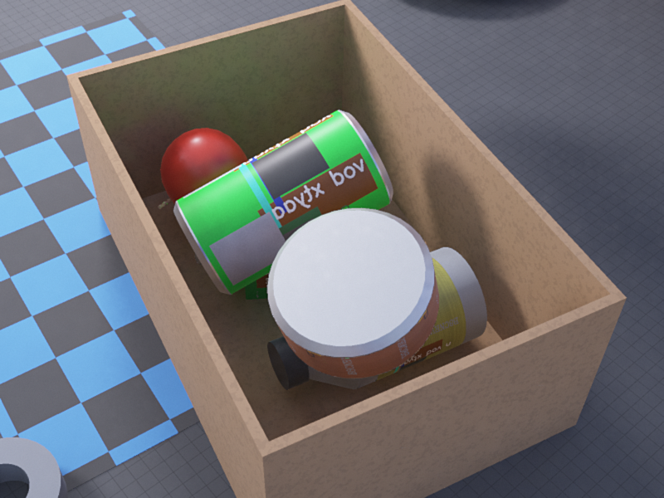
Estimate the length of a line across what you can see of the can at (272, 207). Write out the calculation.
Actual size ≈ 12.1 cm
Edge pixels: (195, 252), (375, 149)
Size in the image = √((375 − 195)² + (252 − 149)²) = 207 px
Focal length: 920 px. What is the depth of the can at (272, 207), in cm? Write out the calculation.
Depth = focal length × actual size / size in the image = 920 × 12.1 / 207 = 53.8 cm
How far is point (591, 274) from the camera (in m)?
0.471
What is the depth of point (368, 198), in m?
0.547
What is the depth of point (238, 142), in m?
0.675
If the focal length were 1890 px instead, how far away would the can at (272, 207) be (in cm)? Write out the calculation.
Depth = focal length × actual size / size in the image = 1890 × 12.1 / 207 = 110.5 cm
